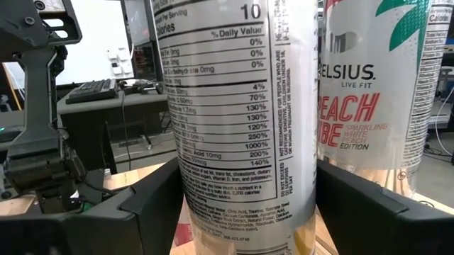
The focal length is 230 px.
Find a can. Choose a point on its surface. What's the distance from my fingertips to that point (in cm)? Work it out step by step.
Where the fingertips would meet: pixel (253, 166), depth ≈ 10.9 cm
Can: pixel (238, 44), depth ≈ 6.1 cm
Forward = object depth - fingertip depth = 6.1 - 10.9 = -4.8 cm
Right of the fingertips ≈ -0.9 cm
Down from the fingertips ≈ -4.0 cm
Total distance = √(forward² + right² + down²) = √((-4.8)² + (-0.9)² + (-4.0)²) = 6.3 cm
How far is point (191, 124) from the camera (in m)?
0.07
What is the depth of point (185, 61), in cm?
6.7
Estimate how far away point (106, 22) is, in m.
2.50
